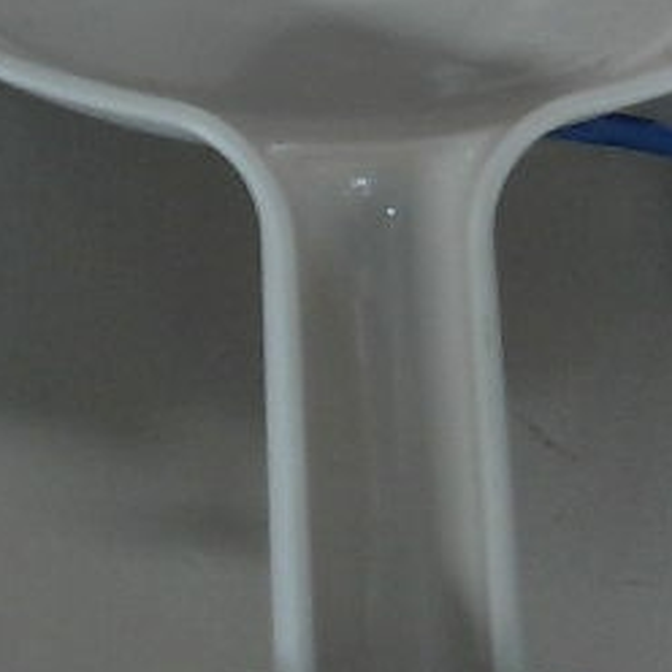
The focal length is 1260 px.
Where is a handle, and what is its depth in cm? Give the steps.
Pixel: (394, 564)
Edges: (272, 560), (512, 549)
Apparent size = √((512 − 272)² + (560 − 549)²) = 240 px
Physical size ≈ 3.0 cm
Depth = focal length × physical size / apparent size = 1260 × 3.0 / 240 = 15.8 cm
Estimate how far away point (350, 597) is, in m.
0.15
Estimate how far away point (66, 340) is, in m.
0.27
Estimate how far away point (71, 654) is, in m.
0.28
